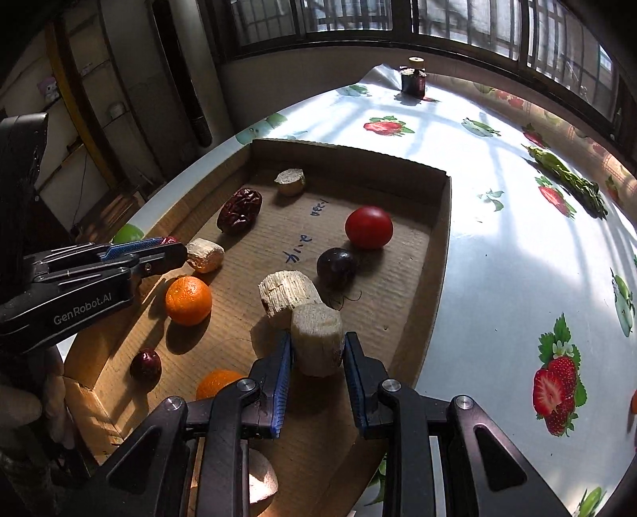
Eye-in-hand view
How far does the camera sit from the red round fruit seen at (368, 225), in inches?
About 5.9 inches.
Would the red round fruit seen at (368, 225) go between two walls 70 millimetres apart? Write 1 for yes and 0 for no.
1
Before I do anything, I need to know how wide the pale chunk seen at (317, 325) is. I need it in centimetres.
Best guess: 2.3 centimetres.
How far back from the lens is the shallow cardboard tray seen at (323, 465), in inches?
Looks like 3.8 inches.
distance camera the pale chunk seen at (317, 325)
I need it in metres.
The pale chunk seen at (317, 325) sits about 0.105 metres away.
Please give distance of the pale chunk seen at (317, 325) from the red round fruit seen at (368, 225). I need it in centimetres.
Approximately 7.8 centimetres.
